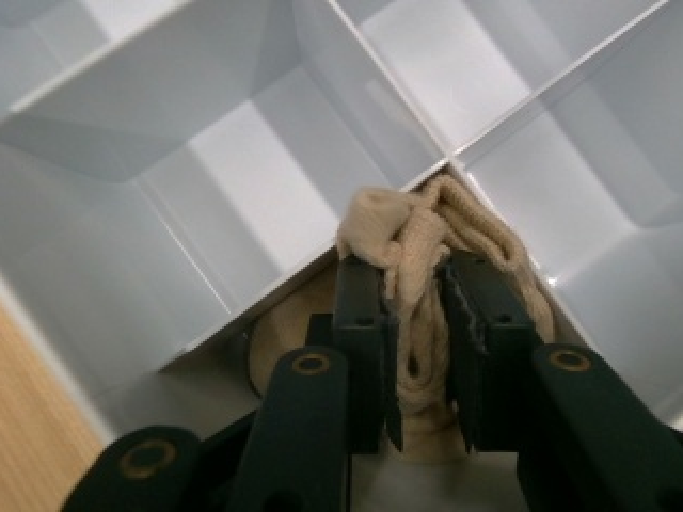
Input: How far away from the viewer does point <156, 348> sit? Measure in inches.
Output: About 4.2 in
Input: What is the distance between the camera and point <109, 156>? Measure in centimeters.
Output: About 13.6 cm
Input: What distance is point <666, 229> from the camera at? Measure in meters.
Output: About 0.149 m
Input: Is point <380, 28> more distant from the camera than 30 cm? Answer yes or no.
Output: No
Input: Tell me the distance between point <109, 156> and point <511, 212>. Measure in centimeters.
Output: About 12.6 cm
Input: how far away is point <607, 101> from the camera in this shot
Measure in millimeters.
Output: About 155 mm
